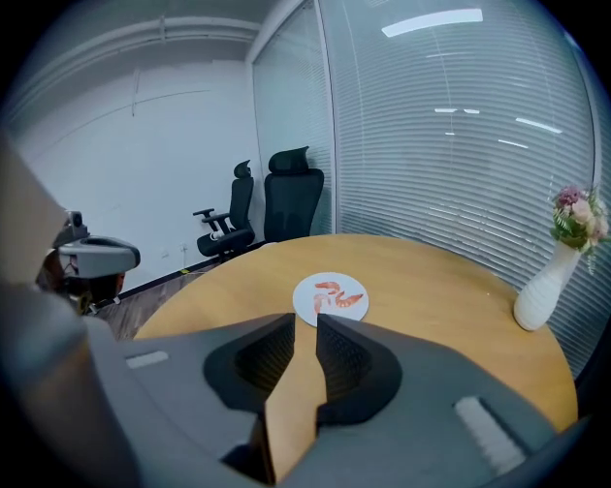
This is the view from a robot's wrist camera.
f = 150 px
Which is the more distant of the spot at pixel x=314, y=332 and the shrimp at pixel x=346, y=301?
The more distant is the shrimp at pixel x=346, y=301.
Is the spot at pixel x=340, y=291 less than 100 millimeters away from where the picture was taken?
no
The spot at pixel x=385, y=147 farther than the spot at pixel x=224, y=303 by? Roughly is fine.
By about 197 millimeters.
